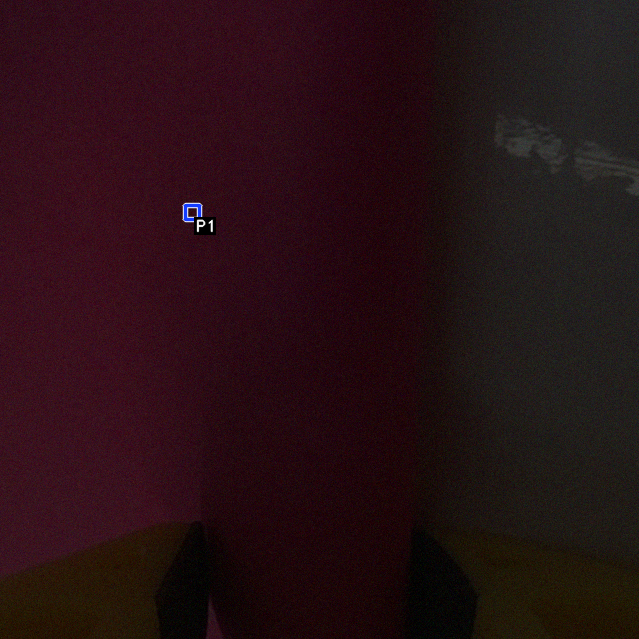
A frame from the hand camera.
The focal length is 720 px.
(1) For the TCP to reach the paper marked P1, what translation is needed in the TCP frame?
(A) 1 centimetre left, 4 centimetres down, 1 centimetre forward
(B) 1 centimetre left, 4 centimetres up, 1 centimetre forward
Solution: B
